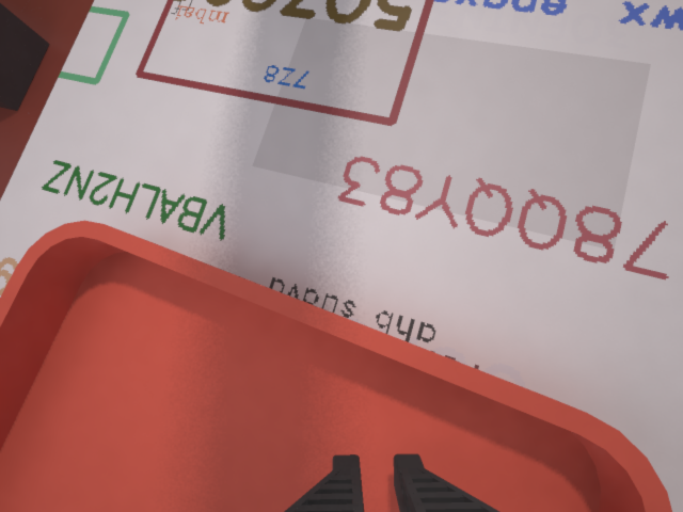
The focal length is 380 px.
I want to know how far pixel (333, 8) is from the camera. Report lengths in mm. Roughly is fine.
183
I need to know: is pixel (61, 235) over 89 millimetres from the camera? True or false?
true
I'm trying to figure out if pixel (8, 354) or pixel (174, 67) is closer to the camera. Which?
pixel (8, 354)
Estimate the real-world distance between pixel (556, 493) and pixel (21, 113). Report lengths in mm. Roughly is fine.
1345
